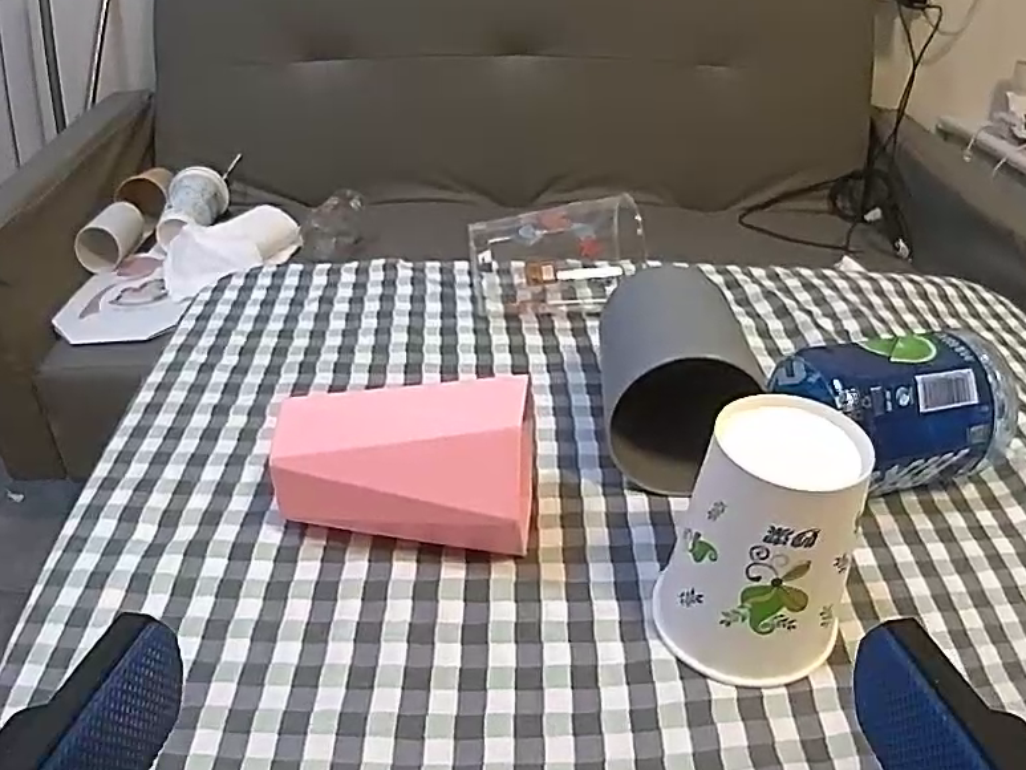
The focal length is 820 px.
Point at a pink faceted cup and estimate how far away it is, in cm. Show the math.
Position in the image: (409, 462)
Edge pixels: (401, 386), (401, 540)
Size in the image = 540 - 386 = 154 px
Actual size ~ 5.8 cm
Depth = focal length * actual size / size in the image = 820 * 5.8 / 154 = 30.9 cm
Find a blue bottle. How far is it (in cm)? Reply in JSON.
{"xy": [900, 398], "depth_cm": 31.4}
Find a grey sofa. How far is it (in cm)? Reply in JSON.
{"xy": [509, 80], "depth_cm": 116.0}
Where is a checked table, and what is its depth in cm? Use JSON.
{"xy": [416, 730], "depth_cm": 24.4}
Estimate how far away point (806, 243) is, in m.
1.130
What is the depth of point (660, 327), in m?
0.339
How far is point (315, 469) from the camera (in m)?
0.294
